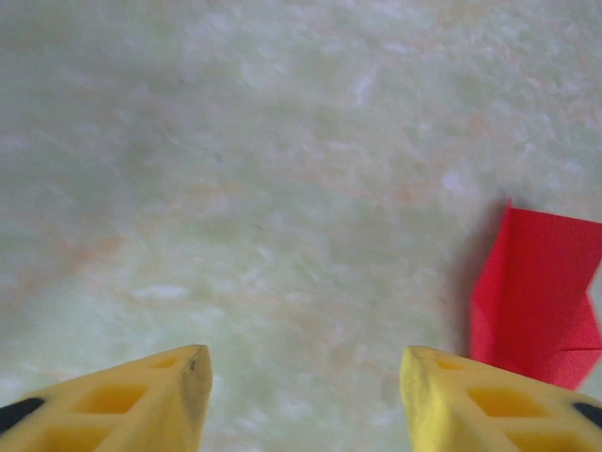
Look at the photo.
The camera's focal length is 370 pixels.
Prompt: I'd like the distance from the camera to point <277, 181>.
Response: Maybe 247 mm.

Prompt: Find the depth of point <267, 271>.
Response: The camera is 233 mm from point <267, 271>.

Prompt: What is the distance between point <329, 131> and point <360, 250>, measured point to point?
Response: roughly 88 mm

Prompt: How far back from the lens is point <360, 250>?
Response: Close to 250 mm.

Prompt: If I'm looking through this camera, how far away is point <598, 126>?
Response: Around 328 mm.

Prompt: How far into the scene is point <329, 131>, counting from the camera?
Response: 264 mm or so.

